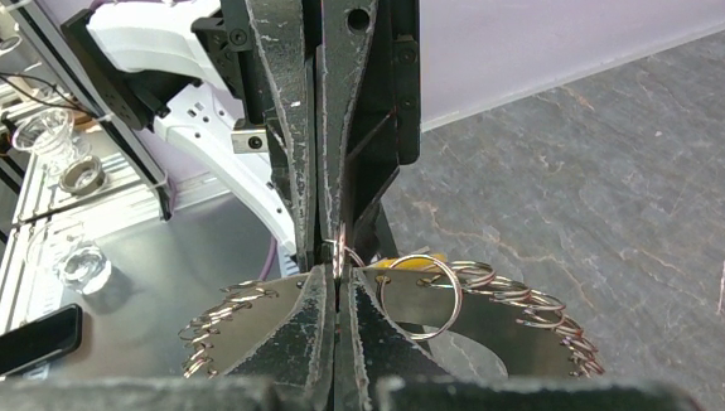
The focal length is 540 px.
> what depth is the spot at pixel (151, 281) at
About 30.1 inches.
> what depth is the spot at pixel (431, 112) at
About 34.1 inches.
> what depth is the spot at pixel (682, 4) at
About 33.4 inches.
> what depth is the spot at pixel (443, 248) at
About 27.1 inches.
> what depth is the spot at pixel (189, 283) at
About 29.4 inches.
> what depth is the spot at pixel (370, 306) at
About 4.4 inches.
